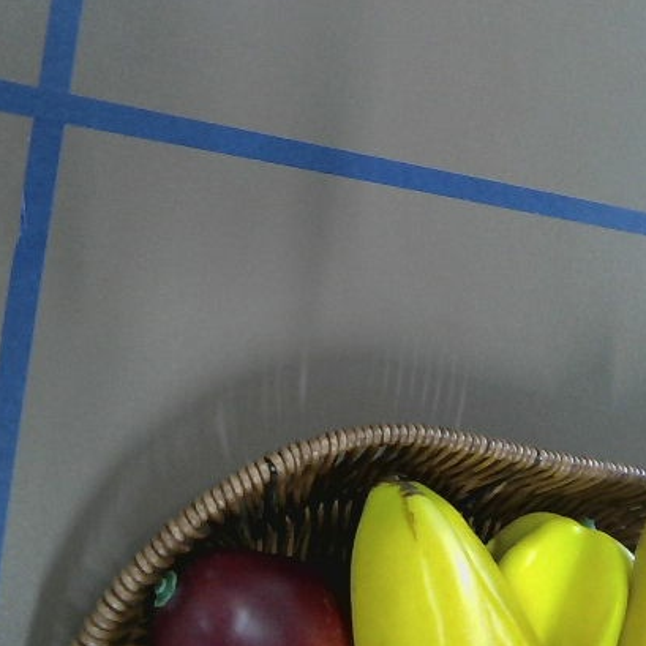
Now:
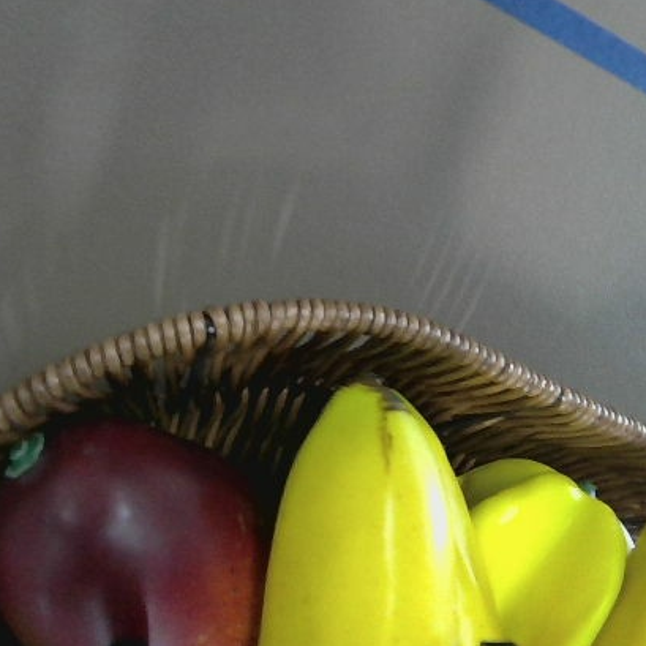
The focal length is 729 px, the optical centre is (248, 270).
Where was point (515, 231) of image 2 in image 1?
[477, 338]
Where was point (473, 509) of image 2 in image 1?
[500, 559]
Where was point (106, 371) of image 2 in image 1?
[208, 515]
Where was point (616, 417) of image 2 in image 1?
[587, 462]
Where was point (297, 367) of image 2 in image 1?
[340, 481]
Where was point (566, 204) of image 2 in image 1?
[509, 309]
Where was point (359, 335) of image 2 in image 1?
[376, 447]
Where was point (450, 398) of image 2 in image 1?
[460, 478]
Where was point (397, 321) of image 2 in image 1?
[399, 431]
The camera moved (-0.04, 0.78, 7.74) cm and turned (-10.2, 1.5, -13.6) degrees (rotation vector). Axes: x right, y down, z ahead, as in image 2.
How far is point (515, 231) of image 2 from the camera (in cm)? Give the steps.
In image 1: (477, 338)
Lens distortion: small
Without the rotation = (477, 338) rotated by (10.2, -1.5, 13.6) degrees = (448, 258)
Shift in x = 448 − 515 = -67 px
Pixels from centre = 448 − 248 = 200 px
Depth = (focal length × move right − pixels from centre × move ahead) ÷ shift = (729 × (-0.04) − 200 × 7.74) ÷ (-67) = (-29.16 − 1548) ÷ (-67) = -1577.16 ÷ (-67) = 23.5 cm
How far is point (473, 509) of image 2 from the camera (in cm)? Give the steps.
In image 1: (500, 559)
Lens distortion: small
Without the rotation = (500, 559) rotated by (10.2, -1.5, 13.6) degrees = (410, 462)
Shift in x = 410 − 473 = -63 px
Pixels from centre = 410 − 248 = 162 px
Depth = (focal length × move right − pixels from centre × move ahead) ÷ shift = (729 × (-0.04) − 162 × 7.74) ÷ (-63) = (-29.16 − 1253.88) ÷ (-63) = -1283.04 ÷ (-63) = 20.4 cm
